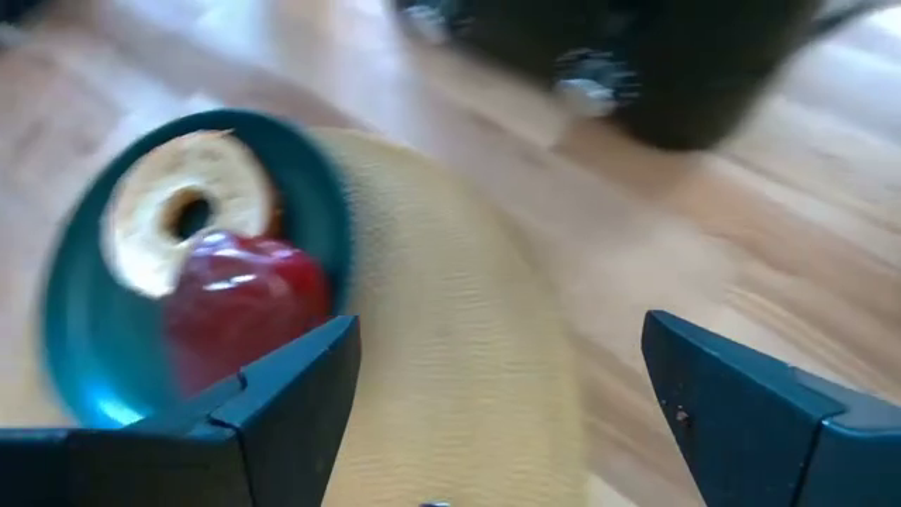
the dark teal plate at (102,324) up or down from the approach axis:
down
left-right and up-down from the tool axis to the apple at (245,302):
left by 10.4cm, down by 3.3cm
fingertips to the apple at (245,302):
13.7cm
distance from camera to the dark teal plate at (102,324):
27.3cm
